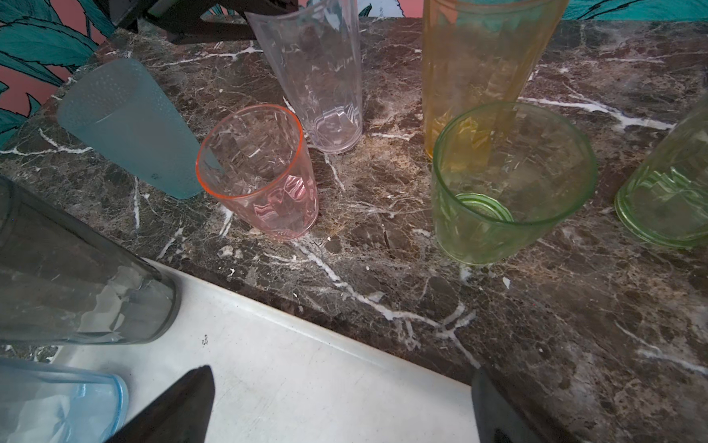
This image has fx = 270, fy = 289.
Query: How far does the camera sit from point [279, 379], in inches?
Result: 8.1 in.
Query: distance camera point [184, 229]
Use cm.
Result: 28.7 cm.
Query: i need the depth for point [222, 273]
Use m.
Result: 0.256 m.
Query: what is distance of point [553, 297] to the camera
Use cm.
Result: 20.9 cm.
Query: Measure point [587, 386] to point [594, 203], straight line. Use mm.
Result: 136 mm.
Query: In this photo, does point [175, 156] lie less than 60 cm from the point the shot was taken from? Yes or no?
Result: Yes.
